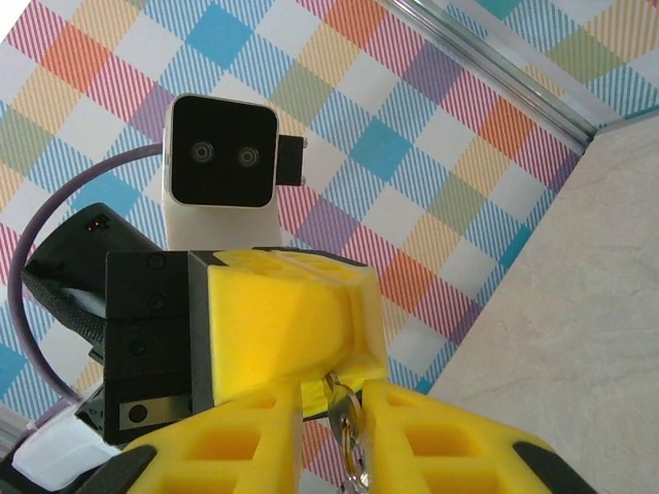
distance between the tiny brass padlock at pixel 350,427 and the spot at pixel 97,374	0.756 m
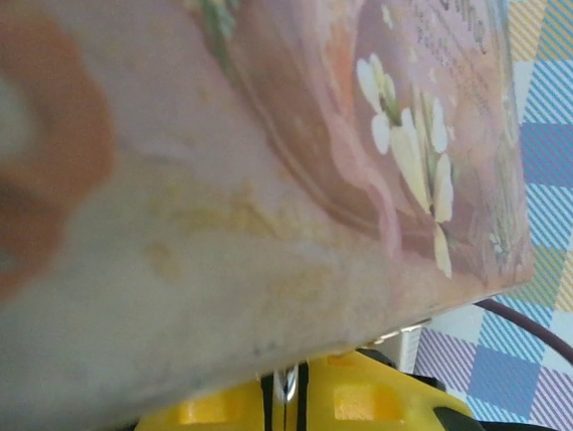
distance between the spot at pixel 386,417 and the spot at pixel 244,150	0.053 m
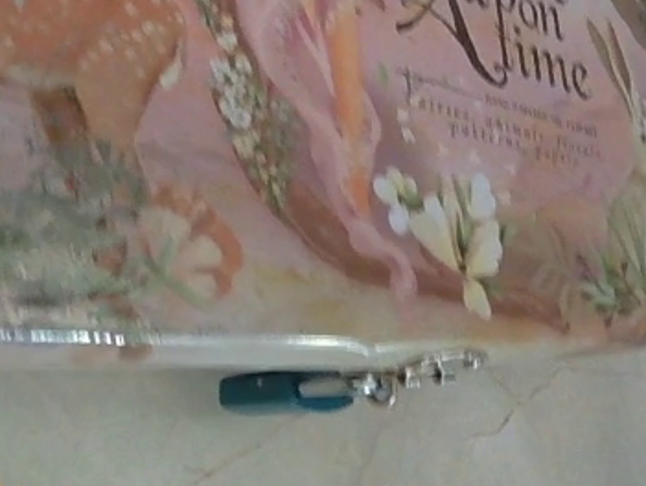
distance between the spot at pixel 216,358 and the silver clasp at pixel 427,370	0.053 m
